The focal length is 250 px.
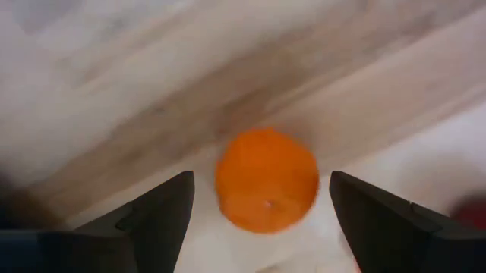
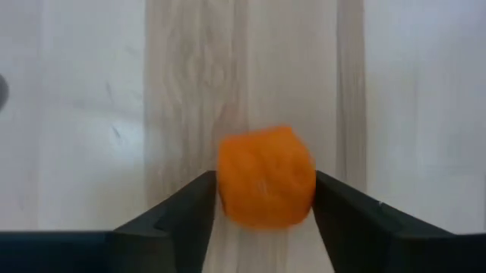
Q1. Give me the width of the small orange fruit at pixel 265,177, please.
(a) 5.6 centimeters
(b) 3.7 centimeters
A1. (b) 3.7 centimeters

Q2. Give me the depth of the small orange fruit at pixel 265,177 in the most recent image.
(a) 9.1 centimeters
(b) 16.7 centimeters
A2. (a) 9.1 centimeters

